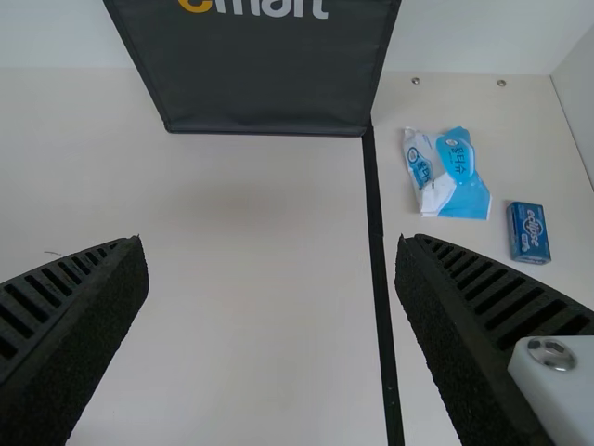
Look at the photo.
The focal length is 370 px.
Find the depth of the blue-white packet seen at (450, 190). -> 44.4cm.
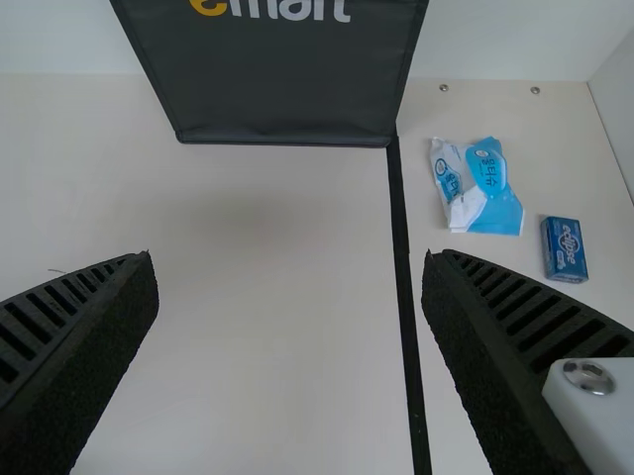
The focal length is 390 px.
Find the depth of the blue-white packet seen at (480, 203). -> 44.5cm.
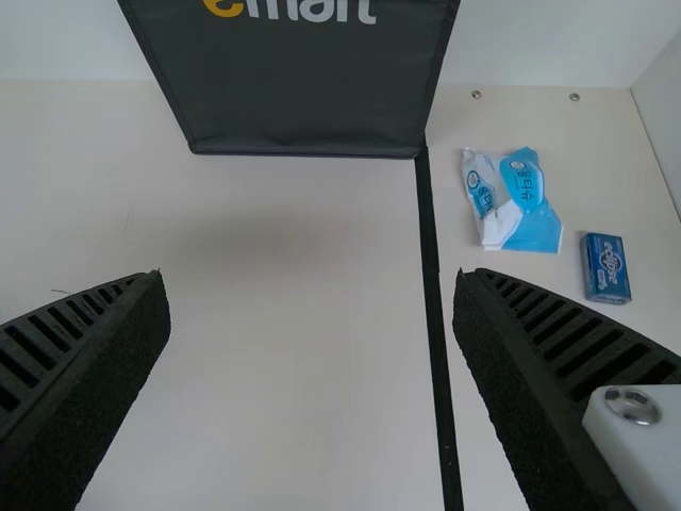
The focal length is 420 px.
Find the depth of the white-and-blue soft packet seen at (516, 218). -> 44.5cm.
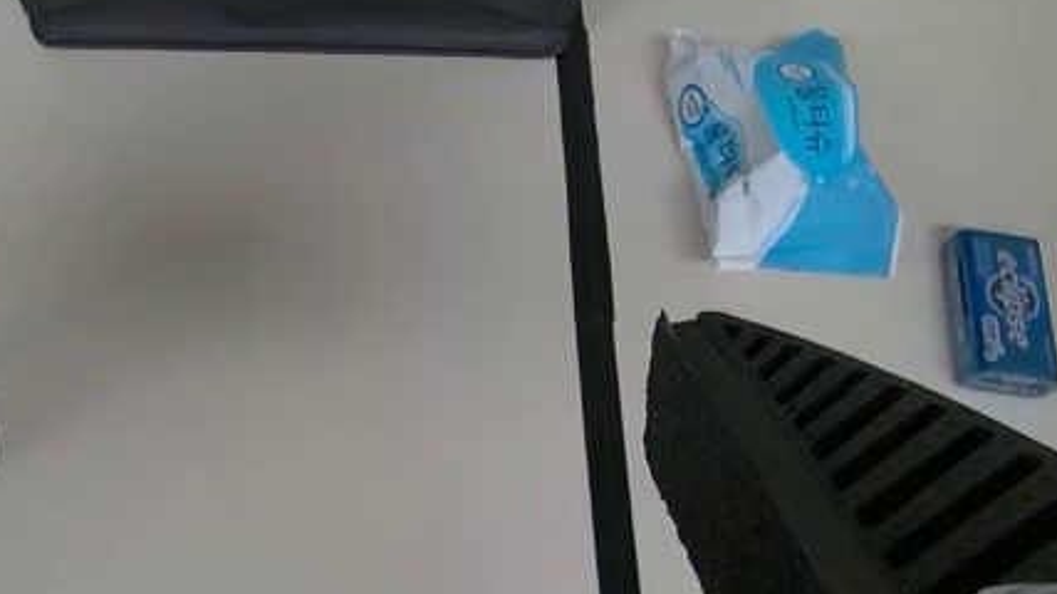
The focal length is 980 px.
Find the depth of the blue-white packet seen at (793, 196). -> 44.5cm.
